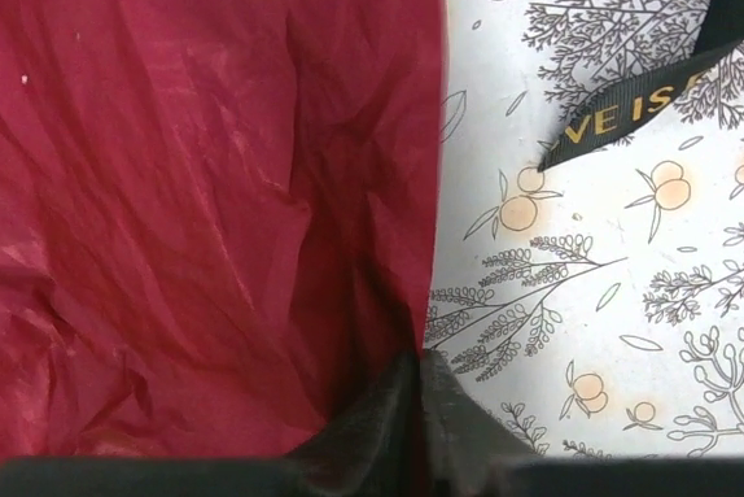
left/right shift for the black ribbon at (x=626, y=104): 2.3 inches right.
the black ribbon at (x=626, y=104) forward offset from the jaw tips along the tool axis: 2.3 inches.
